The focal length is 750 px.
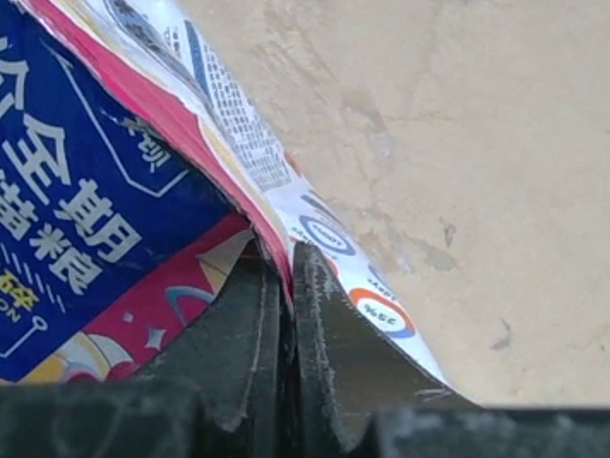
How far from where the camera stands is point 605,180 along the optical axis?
0.506 m

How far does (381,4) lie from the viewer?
0.494 metres

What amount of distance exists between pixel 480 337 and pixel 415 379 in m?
0.386

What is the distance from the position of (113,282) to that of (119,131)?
43 millimetres

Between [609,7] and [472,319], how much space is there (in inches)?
10.60

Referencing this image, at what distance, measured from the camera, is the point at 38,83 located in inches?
6.53

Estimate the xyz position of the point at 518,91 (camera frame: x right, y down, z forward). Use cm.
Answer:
(14.6, -9.5, 50.6)

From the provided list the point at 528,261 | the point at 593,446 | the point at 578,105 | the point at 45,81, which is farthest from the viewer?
the point at 578,105

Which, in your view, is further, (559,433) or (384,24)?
(384,24)

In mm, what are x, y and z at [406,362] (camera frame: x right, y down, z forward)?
(12, 15, 88)

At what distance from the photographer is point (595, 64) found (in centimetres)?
52.9

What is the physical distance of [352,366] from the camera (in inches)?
3.40

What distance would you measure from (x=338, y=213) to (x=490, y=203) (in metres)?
0.103

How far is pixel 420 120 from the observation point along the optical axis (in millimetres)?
480

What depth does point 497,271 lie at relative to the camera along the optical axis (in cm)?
46.7

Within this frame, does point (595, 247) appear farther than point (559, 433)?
Yes

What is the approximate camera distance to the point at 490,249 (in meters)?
0.470

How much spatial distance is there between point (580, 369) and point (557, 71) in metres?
0.204

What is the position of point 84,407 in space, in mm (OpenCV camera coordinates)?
(-10, 8, 33)

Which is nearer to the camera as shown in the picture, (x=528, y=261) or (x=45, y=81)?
(x=45, y=81)

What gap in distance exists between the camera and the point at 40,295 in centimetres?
19.9

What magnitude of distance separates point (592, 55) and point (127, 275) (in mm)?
451

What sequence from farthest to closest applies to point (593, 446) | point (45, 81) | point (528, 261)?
1. point (528, 261)
2. point (45, 81)
3. point (593, 446)
